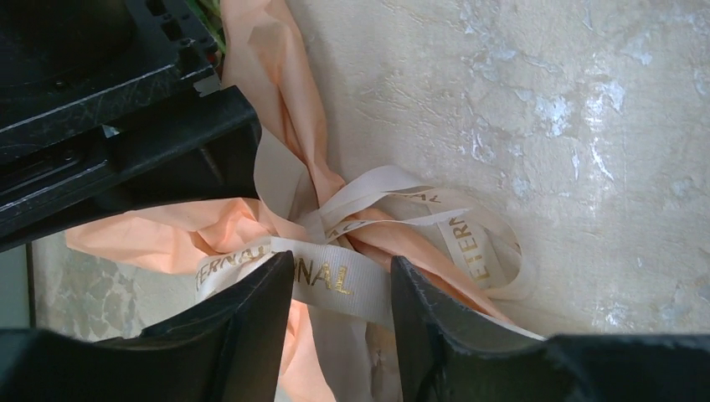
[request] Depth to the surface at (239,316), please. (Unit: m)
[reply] 0.083 meters.
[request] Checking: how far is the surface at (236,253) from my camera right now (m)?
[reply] 0.182 meters.
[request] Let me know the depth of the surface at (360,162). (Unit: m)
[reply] 0.234 meters.
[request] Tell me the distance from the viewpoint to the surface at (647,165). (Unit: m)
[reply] 0.195 meters.
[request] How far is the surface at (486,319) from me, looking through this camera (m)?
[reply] 0.083 meters.
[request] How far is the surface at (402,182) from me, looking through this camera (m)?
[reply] 0.202 meters.
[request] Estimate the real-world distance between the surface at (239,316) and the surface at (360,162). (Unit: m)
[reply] 0.162 meters.
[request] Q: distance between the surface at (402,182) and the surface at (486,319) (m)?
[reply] 0.125 meters.
